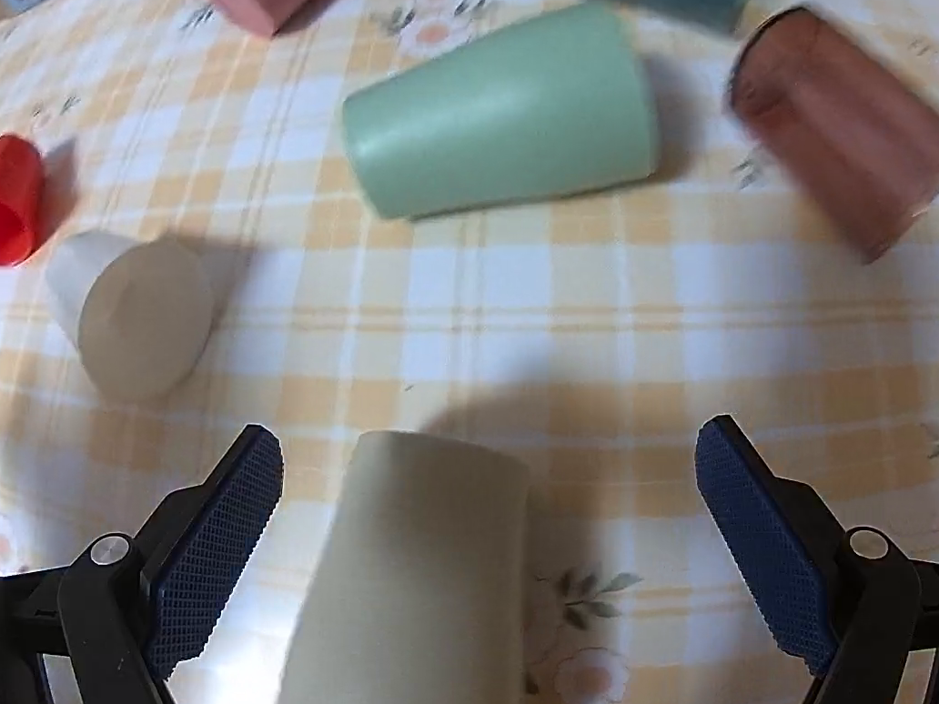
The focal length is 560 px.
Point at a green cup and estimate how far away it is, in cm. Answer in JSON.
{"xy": [540, 107], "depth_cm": 17.6}
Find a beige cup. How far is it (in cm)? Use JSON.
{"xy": [413, 695], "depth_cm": 10.5}
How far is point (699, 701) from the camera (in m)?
0.14
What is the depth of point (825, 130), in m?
0.17
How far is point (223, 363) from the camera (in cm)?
21.6
